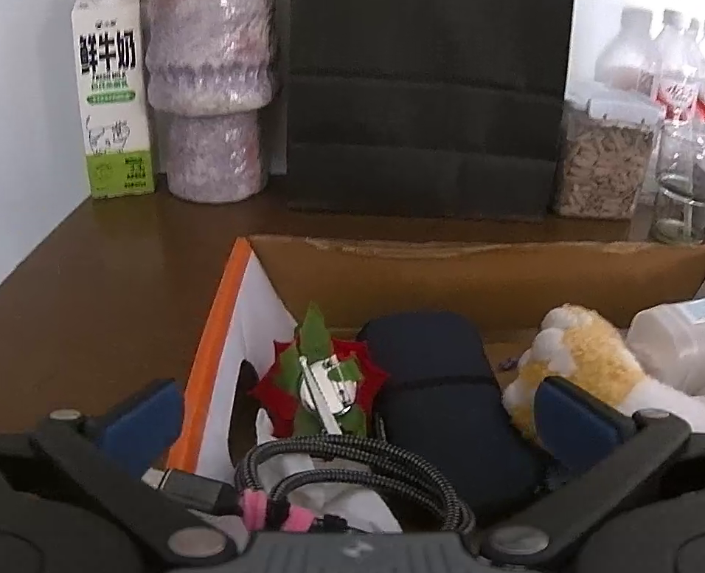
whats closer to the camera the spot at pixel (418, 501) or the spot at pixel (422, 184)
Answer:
the spot at pixel (418, 501)
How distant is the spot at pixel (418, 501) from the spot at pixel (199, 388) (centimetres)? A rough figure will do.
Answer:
about 10 centimeters
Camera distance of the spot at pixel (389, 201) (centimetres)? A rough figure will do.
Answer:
about 52 centimeters
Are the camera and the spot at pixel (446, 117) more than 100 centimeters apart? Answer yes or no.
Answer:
no
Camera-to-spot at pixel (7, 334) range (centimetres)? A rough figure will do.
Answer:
about 34 centimeters
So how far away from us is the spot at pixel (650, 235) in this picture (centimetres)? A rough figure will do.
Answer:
about 51 centimeters
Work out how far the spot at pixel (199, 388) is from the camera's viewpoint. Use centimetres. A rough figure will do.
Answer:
about 21 centimeters
